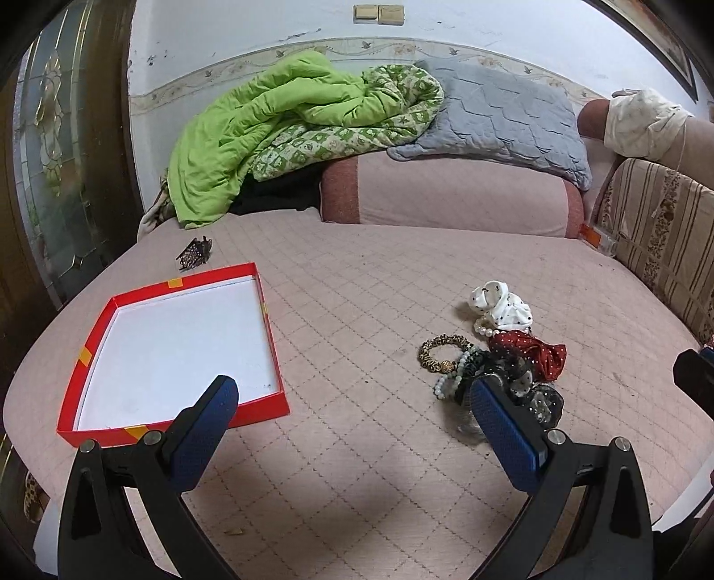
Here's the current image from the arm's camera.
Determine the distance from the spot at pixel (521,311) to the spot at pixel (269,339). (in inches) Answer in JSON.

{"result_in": 11.7}

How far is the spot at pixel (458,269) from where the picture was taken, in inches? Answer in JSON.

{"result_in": 18.0}

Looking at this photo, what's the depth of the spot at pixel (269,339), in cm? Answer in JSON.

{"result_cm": 28.8}

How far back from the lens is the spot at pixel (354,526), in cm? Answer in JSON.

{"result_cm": 14.2}

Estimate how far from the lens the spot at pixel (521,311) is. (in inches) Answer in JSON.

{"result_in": 11.5}

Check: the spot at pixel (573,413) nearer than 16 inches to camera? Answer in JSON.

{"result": true}

